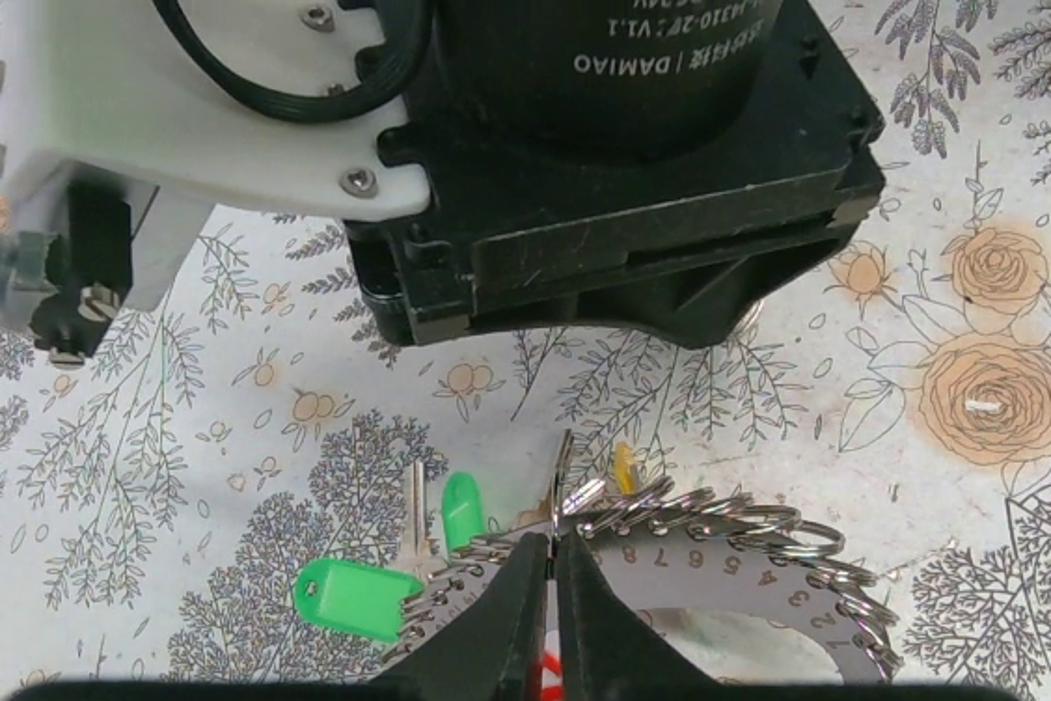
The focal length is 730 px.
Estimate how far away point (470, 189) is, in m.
0.114
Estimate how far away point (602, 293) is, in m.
0.171
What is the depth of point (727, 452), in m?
0.220
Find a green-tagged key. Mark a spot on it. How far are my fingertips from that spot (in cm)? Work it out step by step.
Where the fingertips would meet: at (548, 547), depth ≈ 14.9 cm
Green-tagged key: at (349, 597), depth ≈ 22.8 cm
Forward = object depth - fingertip depth = 22.8 - 14.9 = 7.9 cm
Right of the fingertips ≈ -6.5 cm
Down from the fingertips ≈ 2.6 cm
Straight-line distance = sqrt(forward^2 + right^2 + down^2) = sqrt(7.9^2 + (-6.5)^2 + 2.6^2) = 10.6 cm
